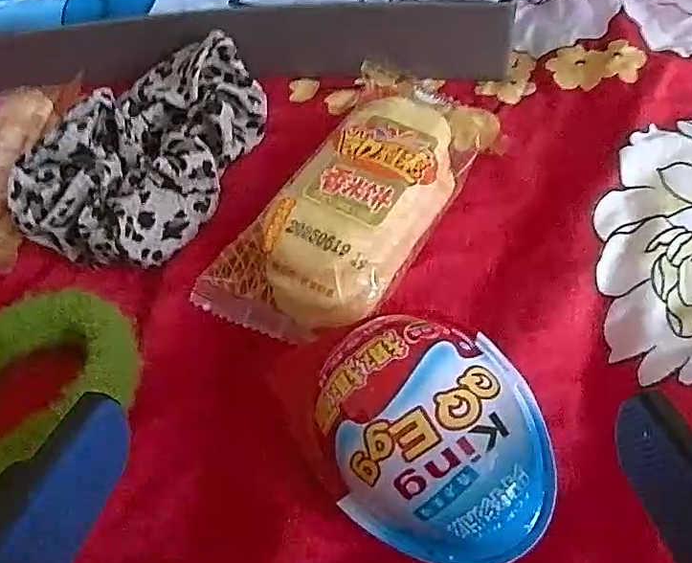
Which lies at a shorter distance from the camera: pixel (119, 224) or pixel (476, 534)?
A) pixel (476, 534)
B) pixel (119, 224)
A) pixel (476, 534)
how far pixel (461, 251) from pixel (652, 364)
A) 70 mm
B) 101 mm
A) 70 mm
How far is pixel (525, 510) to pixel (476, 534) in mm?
12 mm.
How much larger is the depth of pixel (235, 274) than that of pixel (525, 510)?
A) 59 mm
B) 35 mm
A) 59 mm
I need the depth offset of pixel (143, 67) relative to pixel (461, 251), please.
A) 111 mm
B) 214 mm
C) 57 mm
C) 57 mm
